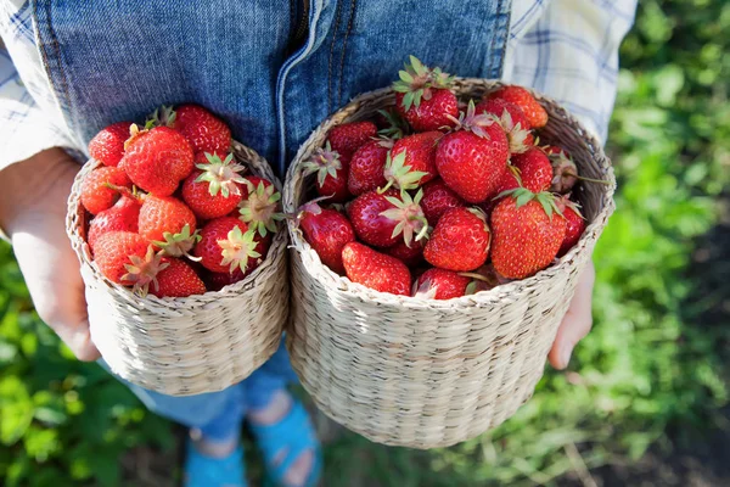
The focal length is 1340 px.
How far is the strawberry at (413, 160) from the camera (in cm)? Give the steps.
Opposite edges: (383, 173), (437, 173)
Physical size ≈ 2.7 cm
Apparent size = 437 - 383 = 54 px
Distance from the camera = focal length * physical size / apparent size = 1340 * 2.7 / 54 = 67.0 cm
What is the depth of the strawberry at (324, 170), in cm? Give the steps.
Opposite edges: (310, 154), (346, 196)
Physical size ≈ 2.8 cm
Apparent size = sqrt((346 - 310)^2 + (196 - 154)^2) = 55 px
Distance from the camera = focal length * physical size / apparent size = 1340 * 2.8 / 55 = 68.2 cm
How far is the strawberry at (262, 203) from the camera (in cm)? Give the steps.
Opposite edges: (261, 178), (261, 237)
Physical size ≈ 3.0 cm
Apparent size = 237 - 178 = 59 px
Distance from the camera = focal length * physical size / apparent size = 1340 * 3.0 / 59 = 68.1 cm
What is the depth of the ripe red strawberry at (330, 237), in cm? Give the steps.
Opposite edges: (299, 211), (343, 272)
Physical size ≈ 3.7 cm
Apparent size = sqrt((343 - 299)^2 + (272 - 211)^2) = 75 px
Distance from the camera = focal length * physical size / apparent size = 1340 * 3.7 / 75 = 66.1 cm
